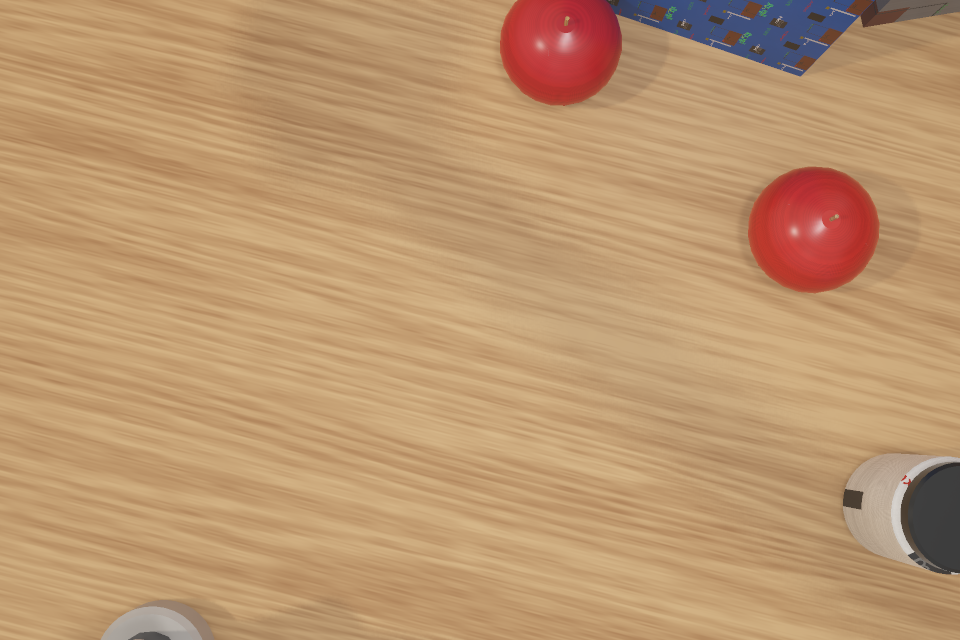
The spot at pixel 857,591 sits 0.747 meters from the camera.
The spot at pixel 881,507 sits 0.678 meters from the camera.
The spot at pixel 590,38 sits 0.707 meters from the camera.
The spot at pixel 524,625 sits 0.741 meters from the camera.
